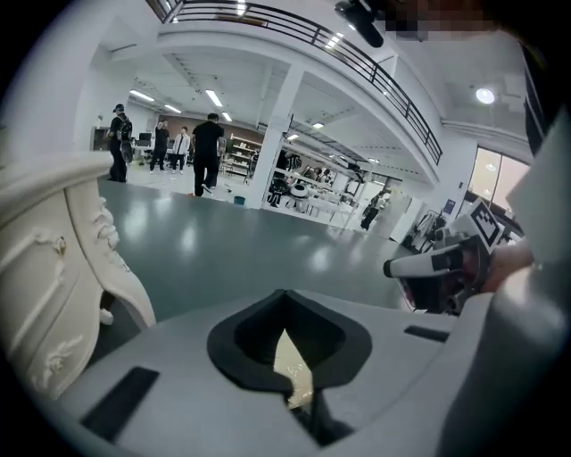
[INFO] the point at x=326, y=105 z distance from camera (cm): 232.7
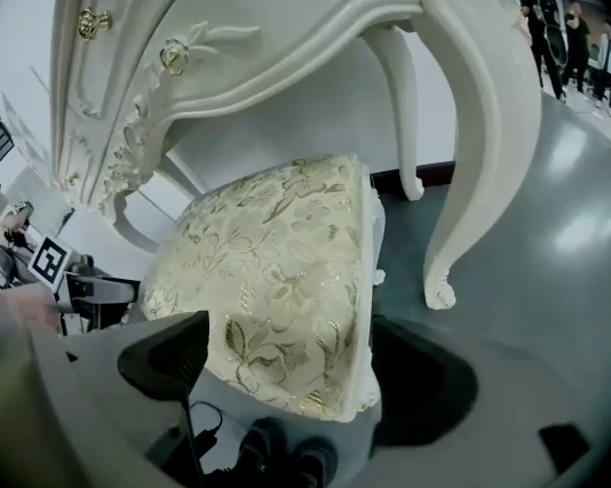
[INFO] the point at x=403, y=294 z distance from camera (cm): 47.7
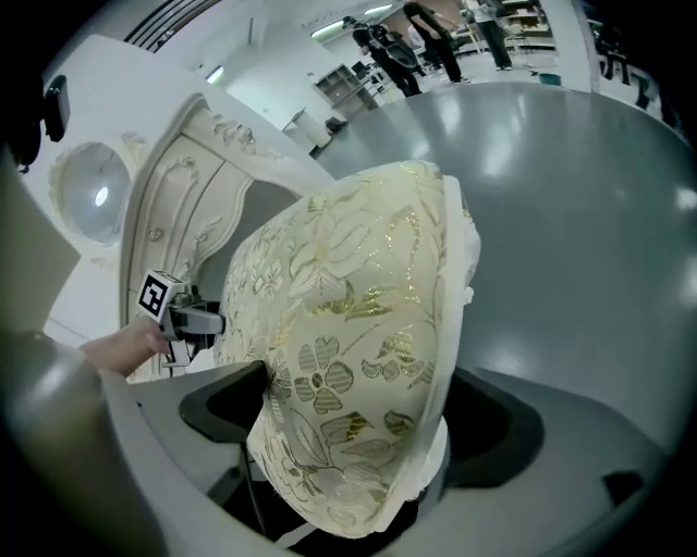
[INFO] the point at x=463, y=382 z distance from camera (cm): 6.7
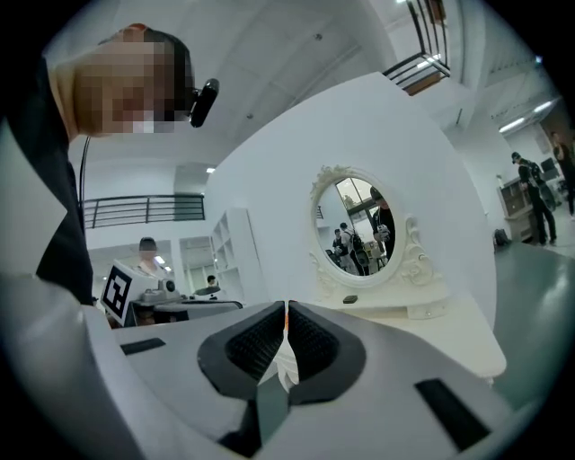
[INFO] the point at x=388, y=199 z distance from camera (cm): 53.9
